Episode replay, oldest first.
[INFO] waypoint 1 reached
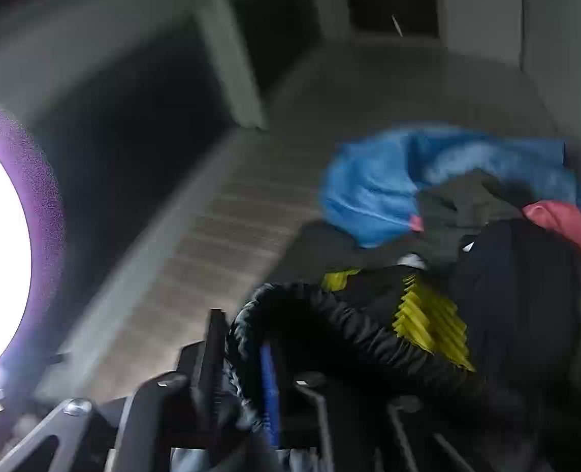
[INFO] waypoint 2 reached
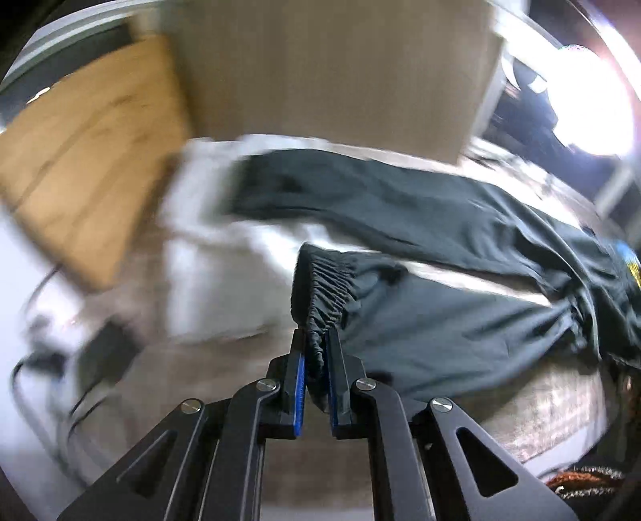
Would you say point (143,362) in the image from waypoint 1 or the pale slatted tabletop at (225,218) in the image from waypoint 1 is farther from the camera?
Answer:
The pale slatted tabletop at (225,218) in the image from waypoint 1
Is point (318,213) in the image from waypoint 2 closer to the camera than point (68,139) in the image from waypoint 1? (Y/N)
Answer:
Y
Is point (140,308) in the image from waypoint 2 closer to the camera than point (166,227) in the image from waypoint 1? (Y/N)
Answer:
Y
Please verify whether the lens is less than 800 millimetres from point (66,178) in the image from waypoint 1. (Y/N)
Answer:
Y
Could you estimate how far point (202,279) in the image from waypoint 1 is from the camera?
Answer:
425 millimetres
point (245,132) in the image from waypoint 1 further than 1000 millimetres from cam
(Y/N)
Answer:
N
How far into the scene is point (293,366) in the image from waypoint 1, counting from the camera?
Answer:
85 millimetres
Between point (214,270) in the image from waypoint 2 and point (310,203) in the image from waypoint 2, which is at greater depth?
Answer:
Point (310,203) in the image from waypoint 2
